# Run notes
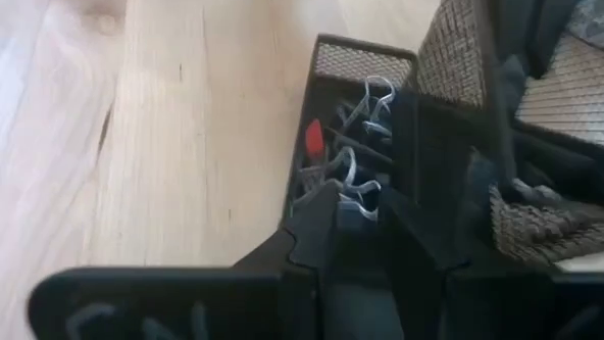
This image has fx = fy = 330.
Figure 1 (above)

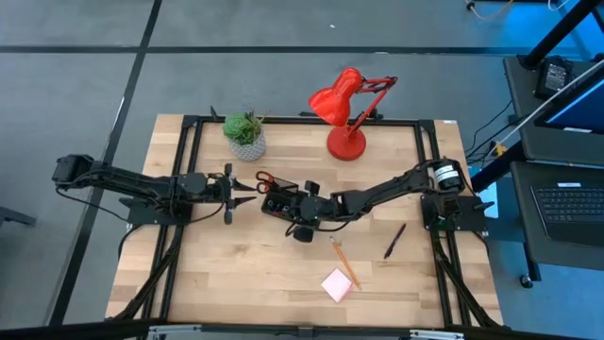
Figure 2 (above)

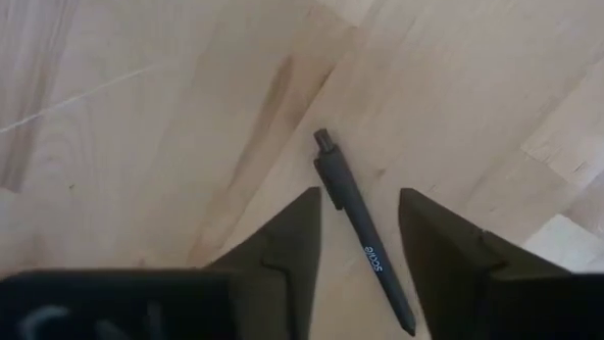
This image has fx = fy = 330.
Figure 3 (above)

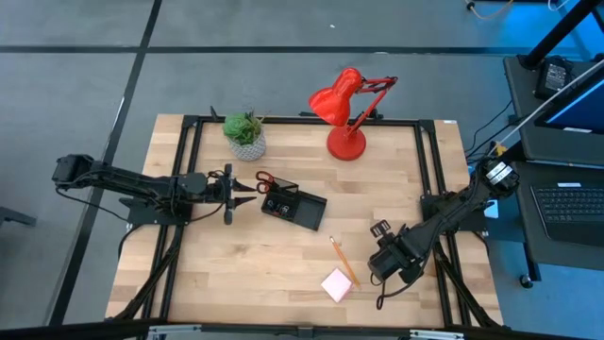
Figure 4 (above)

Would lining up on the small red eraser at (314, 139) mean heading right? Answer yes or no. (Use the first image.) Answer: No
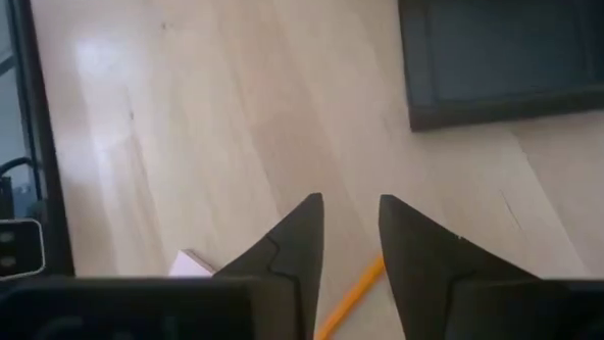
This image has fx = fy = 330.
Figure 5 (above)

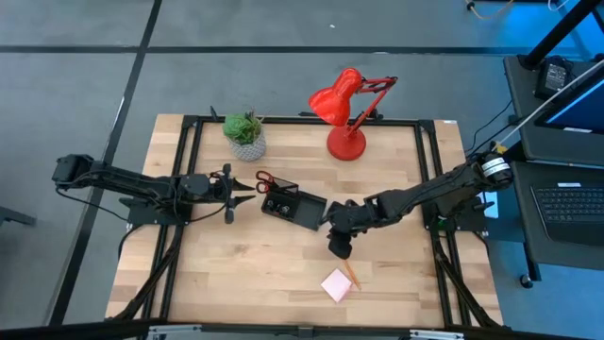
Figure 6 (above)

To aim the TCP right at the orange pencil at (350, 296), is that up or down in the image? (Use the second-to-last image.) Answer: Down
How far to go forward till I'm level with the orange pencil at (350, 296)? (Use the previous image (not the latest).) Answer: 5.2 centimeters
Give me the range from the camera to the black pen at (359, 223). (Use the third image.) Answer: 16.0 centimeters
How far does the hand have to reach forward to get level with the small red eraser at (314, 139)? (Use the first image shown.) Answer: 6.7 centimeters
